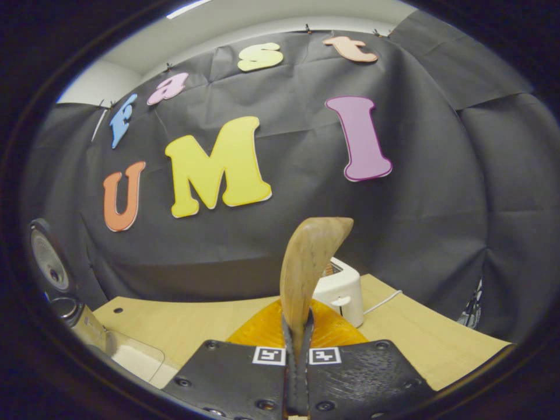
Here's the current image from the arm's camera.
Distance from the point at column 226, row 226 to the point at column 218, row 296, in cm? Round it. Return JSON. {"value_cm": 28}
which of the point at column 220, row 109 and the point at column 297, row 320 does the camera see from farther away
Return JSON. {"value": "point at column 220, row 109"}
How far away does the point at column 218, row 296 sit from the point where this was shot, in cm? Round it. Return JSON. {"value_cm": 57}
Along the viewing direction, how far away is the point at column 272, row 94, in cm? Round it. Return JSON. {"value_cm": 54}
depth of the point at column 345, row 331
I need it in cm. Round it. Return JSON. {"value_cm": 8}
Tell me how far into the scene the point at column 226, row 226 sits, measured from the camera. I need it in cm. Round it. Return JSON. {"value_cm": 54}
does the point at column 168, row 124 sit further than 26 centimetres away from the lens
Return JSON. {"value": true}
